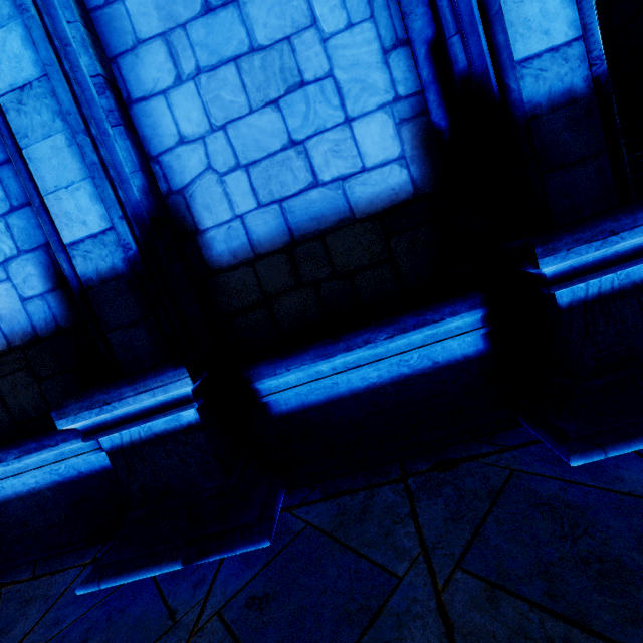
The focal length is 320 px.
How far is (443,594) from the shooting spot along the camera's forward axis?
1.35m

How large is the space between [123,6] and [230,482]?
136 inches

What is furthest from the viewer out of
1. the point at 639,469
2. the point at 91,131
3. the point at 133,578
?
the point at 91,131

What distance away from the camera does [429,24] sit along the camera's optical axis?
2115 mm

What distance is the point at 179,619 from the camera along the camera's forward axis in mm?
1671

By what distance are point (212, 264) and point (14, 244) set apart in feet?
5.40

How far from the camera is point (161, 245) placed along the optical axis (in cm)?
234

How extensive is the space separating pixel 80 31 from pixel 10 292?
2.05 metres

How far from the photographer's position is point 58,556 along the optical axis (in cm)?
261

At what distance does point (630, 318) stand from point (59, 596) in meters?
4.00

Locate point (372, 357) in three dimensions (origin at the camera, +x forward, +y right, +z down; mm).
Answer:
(2316, 366, 257)

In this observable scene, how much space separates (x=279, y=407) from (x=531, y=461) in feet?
5.54

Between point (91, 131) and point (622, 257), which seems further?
point (91, 131)

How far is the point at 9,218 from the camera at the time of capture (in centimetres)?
260

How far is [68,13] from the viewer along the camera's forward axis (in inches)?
83.6

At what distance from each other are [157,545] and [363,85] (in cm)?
342

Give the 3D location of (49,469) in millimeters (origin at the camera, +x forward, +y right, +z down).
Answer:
(2748, -2323, 1267)

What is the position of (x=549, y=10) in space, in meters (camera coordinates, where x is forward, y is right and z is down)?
(1.82, 1.29, -1.76)

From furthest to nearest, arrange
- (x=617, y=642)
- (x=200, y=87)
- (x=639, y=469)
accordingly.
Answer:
1. (x=200, y=87)
2. (x=639, y=469)
3. (x=617, y=642)

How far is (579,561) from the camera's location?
4.26 feet

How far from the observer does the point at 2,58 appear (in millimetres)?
2043

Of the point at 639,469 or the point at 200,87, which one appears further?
the point at 200,87
